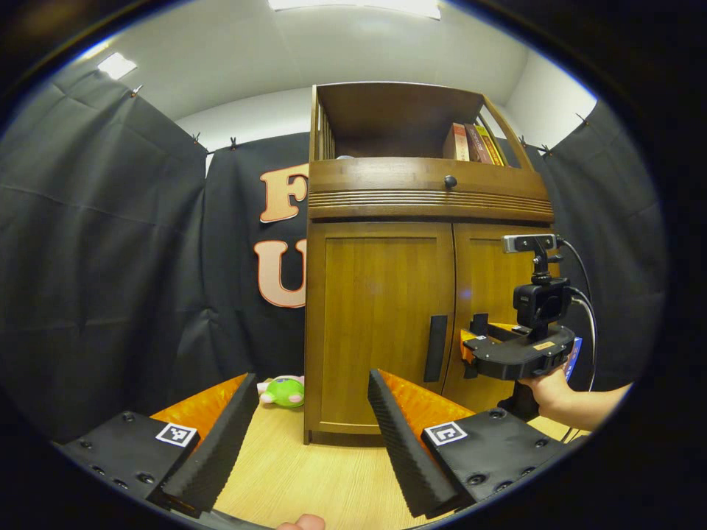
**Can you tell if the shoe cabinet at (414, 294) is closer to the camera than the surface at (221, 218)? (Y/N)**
Y

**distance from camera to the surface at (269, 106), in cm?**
About 128.5 cm

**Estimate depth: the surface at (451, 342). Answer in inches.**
About 16.4 in

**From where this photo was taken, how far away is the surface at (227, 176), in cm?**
About 104.0 cm

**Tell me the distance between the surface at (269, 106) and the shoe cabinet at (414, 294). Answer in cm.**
About 177.0 cm

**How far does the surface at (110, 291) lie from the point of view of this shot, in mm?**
About 443 mm

